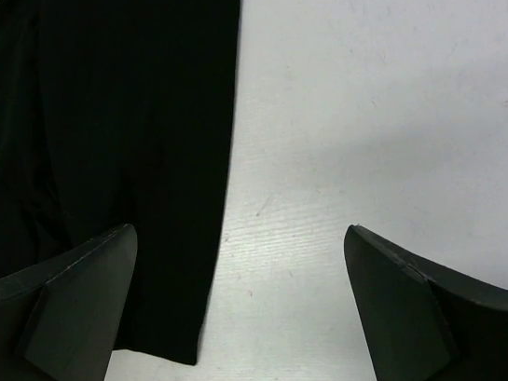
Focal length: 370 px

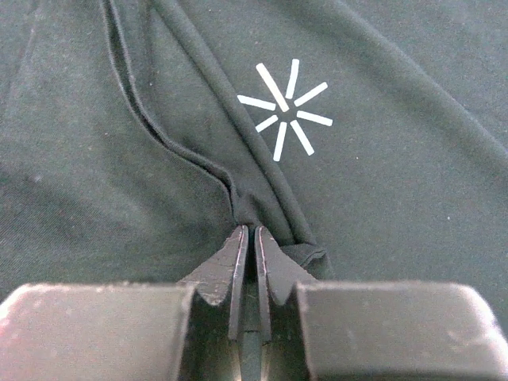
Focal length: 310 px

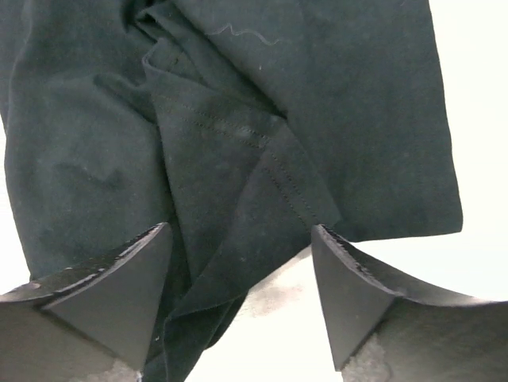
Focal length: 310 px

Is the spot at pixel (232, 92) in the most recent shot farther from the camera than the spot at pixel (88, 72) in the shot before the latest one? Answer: yes
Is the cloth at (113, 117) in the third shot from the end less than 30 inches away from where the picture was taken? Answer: yes
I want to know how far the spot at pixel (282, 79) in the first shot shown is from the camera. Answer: around 13.5 inches
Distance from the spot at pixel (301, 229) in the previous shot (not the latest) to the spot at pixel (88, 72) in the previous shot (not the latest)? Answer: around 5.3 inches
